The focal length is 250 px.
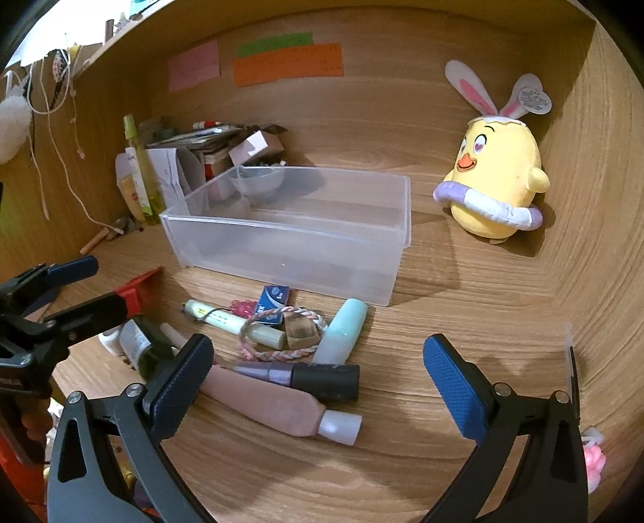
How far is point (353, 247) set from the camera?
7.41 inches

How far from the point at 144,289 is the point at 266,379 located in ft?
0.711

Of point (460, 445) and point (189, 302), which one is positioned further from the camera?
point (189, 302)

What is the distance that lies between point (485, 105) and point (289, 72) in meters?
0.325

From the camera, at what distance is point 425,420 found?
5.38 inches

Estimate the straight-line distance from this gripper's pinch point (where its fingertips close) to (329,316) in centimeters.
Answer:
9.1

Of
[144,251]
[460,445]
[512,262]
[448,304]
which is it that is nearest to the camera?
[460,445]

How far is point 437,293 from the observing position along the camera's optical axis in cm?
23.1

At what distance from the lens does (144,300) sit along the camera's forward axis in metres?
0.242

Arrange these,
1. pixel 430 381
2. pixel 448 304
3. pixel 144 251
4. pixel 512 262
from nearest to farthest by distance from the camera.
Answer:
pixel 430 381, pixel 448 304, pixel 512 262, pixel 144 251

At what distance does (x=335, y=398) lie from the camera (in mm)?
142

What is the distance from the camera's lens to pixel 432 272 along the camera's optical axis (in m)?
0.255

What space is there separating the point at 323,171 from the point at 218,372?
26.9cm

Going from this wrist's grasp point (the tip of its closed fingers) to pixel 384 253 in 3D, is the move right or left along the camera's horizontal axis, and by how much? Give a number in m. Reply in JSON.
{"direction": "right", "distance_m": 0.050}

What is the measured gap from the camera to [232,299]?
241 millimetres

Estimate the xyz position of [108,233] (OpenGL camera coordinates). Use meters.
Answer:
(-0.442, 0.071, -0.386)

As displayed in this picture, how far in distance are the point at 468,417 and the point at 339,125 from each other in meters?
0.433

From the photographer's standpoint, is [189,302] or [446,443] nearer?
[446,443]

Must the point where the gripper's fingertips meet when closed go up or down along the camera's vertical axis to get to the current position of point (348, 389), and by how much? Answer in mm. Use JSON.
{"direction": "down", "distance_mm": 39}

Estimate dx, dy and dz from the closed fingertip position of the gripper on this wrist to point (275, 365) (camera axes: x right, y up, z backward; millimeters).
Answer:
(-29, -31, -30)

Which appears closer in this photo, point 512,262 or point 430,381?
point 430,381

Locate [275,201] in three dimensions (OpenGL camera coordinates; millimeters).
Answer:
(-64, 101, -369)

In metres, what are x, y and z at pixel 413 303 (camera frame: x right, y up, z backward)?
(0.092, -0.034, -0.223)

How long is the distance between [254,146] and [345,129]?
157 millimetres

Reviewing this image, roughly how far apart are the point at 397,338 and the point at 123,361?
0.852 ft

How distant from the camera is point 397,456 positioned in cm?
11.9

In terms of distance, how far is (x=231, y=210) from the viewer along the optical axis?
0.350 m
